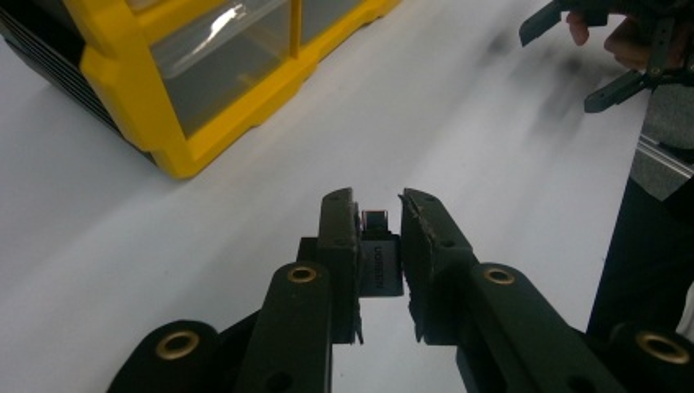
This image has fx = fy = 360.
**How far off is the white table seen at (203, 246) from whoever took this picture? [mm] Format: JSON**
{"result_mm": 237}

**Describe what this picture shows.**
A black gripper's two jaws are around a small grey object above a white tabletop, with a yellow-framed container with clear panels at the upper left and part of a person's hand with another black gripper at the upper right.

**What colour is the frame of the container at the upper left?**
The container's frame is yellow.

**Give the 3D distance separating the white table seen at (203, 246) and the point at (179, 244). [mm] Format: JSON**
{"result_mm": 16}

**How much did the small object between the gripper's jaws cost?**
I can't tell its price from the photo.

